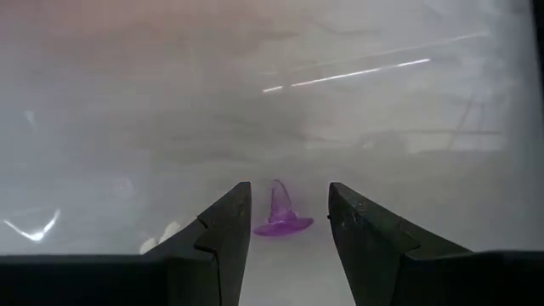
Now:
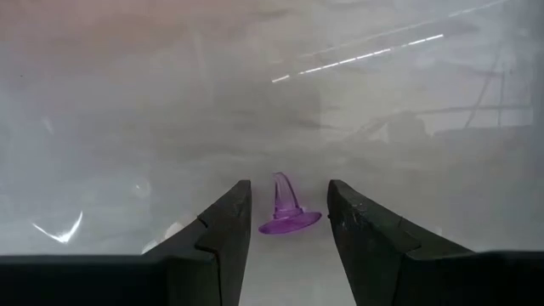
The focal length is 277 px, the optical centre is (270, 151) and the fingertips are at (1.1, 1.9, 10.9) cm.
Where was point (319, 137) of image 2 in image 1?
[309, 148]
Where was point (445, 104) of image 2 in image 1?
[429, 125]
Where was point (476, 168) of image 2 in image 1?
[455, 186]
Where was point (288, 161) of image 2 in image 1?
[280, 169]
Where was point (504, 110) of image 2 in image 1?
[481, 136]
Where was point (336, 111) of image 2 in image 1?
[326, 125]
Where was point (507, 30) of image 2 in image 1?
[487, 62]
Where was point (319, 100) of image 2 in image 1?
[310, 114]
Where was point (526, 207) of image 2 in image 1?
[497, 222]
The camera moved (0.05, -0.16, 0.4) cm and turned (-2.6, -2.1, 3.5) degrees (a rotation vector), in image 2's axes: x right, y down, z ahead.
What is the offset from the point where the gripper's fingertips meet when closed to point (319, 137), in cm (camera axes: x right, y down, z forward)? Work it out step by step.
Match in image 1: (309, 148)
Lens distortion: small
Without the rotation = (309, 148) rotated by (2.6, 2.1, -3.5) degrees = (319, 133)
Shift in y = 133 - 137 = -4 px, too small to triangulate
Depth by eye: about 10.5 cm
Right of the camera = (x - centre x) * depth / focal length = (319 - 270) * 10.5 / 277 = 1.9 cm
Down from the camera = (y - centre y) * depth / focal length = (137 - 151) * 10.5 / 277 = -0.5 cm
From the fingertips = (right, down, depth) - fingertips = (1.9, -0.5, 10.5) - (1.1, 1.9, 10.9) = (0.8, -2.4, -0.4) cm
If I closed now, would that point be between the fingertips? no
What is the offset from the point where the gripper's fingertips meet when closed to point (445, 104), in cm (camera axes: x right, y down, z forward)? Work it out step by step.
Match in image 1: (429, 125)
Lens distortion: small
Without the rotation = (429, 125) rotated by (2.6, 2.1, -3.5) degrees = (441, 101)
Shift in x = 441 - 445 = -4 px, too small to triangulate
Depth by eye: about 10.3 cm
Right of the camera = (x - centre x) * depth / focal length = (445 - 270) * 10.3 / 277 = 6.5 cm
Down from the camera = (y - centre y) * depth / focal length = (104 - 151) * 10.3 / 277 = -1.7 cm
From the fingertips = (right, down, depth) - fingertips = (6.5, -1.7, 10.3) - (1.1, 1.9, 10.9) = (5.4, -3.6, -0.6) cm
If I closed now, would that point be between the fingertips? no
